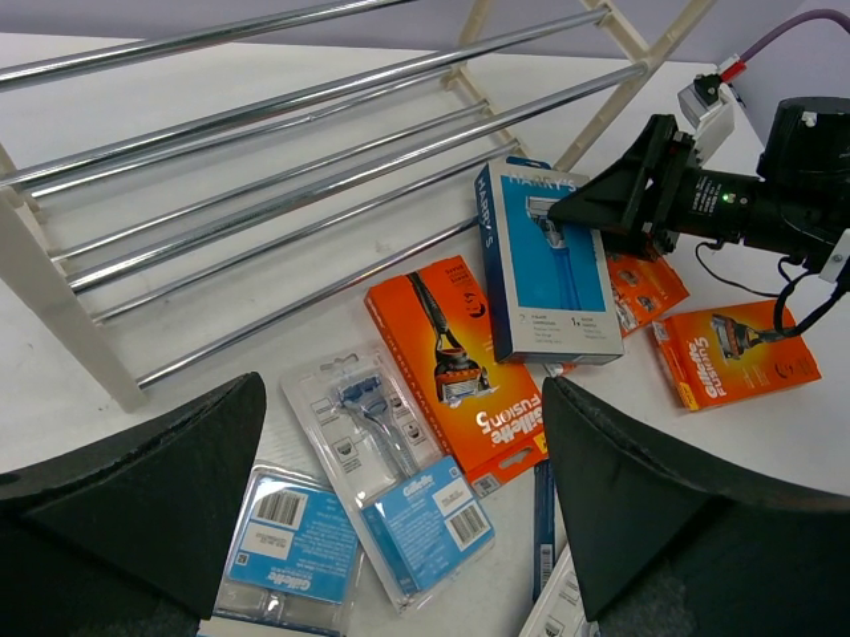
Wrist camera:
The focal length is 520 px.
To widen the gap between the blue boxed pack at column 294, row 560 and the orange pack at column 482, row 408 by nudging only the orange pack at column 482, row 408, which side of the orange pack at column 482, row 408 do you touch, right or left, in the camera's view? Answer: left
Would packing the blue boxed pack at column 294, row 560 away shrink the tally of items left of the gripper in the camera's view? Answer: yes
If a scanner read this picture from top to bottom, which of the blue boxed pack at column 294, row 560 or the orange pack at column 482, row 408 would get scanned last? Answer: the blue boxed pack
